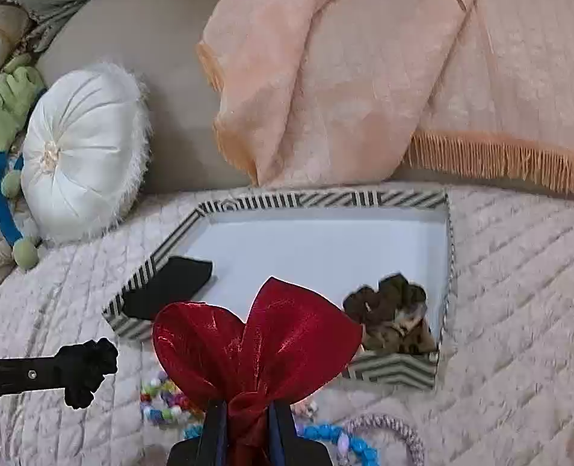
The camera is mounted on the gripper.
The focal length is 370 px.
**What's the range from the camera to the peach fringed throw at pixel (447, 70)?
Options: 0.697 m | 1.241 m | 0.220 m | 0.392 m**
0.392 m

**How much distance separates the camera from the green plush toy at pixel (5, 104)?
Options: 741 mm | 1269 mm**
741 mm

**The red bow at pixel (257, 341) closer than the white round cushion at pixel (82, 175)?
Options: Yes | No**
Yes

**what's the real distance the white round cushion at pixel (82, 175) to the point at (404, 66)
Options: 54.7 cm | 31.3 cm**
54.7 cm

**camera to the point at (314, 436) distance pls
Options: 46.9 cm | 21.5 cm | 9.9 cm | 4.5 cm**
21.5 cm

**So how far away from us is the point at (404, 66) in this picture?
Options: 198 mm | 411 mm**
411 mm

